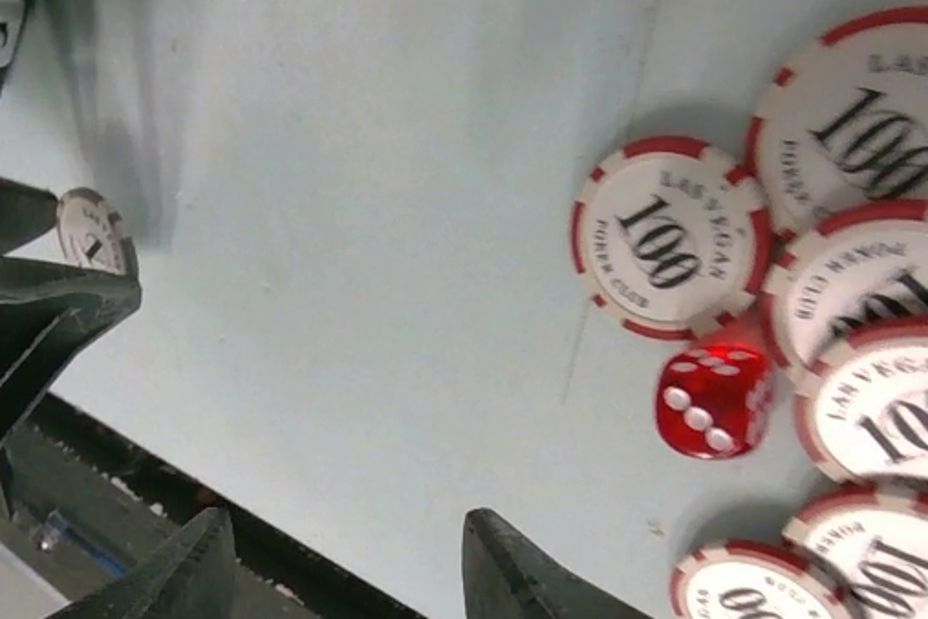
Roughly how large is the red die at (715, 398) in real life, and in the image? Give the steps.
Physical size ~ 2.3 cm
Opposite edges: (715, 343), (715, 458)
Size in pixels = 458 - 343 = 115 px
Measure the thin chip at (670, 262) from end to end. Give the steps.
Physical size ~ 3.9 cm
Opposite edges: (670, 138), (670, 339)
Size in pixels = 339 - 138 = 201 px
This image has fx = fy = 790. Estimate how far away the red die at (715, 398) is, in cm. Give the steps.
Depth = focal length * physical size / size in pixels = 790 * 2.3 / 115 = 15.8 cm
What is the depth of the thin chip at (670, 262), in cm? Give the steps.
Depth = focal length * physical size / size in pixels = 790 * 3.9 / 201 = 15.3 cm
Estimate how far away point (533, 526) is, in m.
0.21
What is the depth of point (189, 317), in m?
0.27
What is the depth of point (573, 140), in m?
0.16
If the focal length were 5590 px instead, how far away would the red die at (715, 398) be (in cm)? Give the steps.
Depth = focal length * physical size / size in pixels = 5590 * 2.3 / 115 = 111.8 cm
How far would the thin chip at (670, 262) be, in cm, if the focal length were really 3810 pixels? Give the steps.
Depth = focal length * physical size / size in pixels = 3810 * 3.9 / 201 = 73.9 cm
